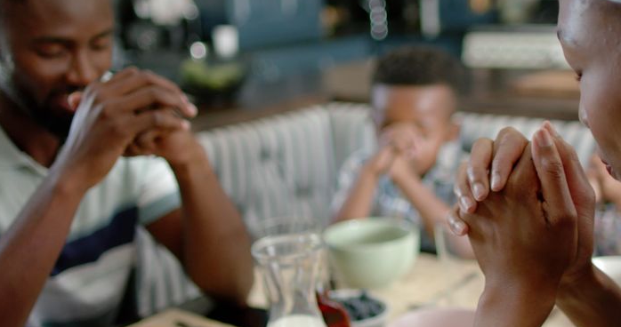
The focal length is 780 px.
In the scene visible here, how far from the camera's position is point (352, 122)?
2.75 meters

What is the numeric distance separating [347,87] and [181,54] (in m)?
1.91

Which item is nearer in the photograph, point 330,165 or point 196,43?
point 330,165

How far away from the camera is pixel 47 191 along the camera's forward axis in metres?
1.28

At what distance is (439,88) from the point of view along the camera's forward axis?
81.8 inches

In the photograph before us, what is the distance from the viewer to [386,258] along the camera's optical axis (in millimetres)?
1440

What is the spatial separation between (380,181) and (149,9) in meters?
3.43

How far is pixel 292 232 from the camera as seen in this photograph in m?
1.73

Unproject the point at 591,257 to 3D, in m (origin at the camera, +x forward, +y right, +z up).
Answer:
(0.89, 0.33, -0.11)

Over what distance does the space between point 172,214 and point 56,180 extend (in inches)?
16.7

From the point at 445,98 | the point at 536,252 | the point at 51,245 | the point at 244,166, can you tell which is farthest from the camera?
the point at 244,166

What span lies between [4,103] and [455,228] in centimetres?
103

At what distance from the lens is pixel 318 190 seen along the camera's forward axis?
2874 mm

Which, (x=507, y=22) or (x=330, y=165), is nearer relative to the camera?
(x=330, y=165)

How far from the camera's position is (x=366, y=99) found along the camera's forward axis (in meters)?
2.77

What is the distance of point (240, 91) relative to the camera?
3108mm

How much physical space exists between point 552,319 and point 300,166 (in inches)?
62.3

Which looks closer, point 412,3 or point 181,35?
point 181,35

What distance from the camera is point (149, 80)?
1.37 metres

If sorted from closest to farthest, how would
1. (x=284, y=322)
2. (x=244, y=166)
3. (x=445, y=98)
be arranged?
(x=284, y=322) < (x=445, y=98) < (x=244, y=166)

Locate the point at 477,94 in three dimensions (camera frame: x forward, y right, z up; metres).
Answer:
(2.57, 0.56, 0.23)

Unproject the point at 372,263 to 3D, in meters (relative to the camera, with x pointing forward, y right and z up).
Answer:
(1.44, 0.12, -0.19)

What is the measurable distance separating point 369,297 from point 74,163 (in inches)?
21.1
